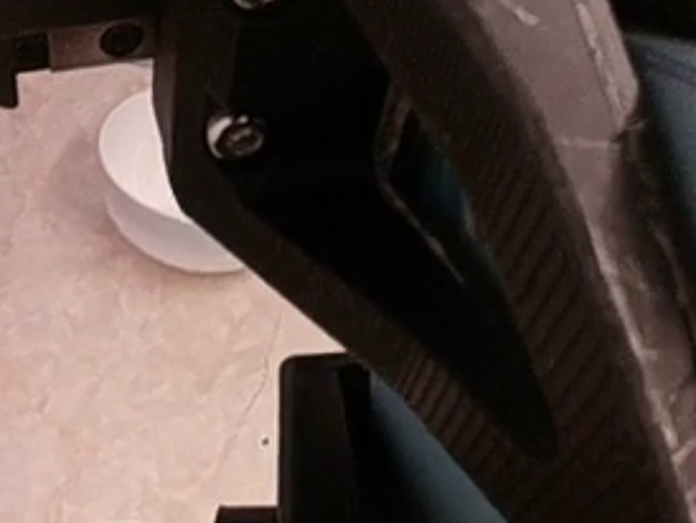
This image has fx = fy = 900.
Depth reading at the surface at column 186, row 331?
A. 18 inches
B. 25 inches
A. 18 inches
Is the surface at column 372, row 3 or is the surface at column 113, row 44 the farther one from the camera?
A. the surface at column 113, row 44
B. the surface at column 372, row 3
A. the surface at column 113, row 44
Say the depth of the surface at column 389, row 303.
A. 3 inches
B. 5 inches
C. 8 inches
A. 3 inches
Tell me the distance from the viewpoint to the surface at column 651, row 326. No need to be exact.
2 inches
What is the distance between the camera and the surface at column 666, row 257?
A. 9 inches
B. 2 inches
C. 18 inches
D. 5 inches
B. 2 inches
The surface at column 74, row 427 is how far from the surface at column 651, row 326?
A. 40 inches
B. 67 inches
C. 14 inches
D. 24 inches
C. 14 inches
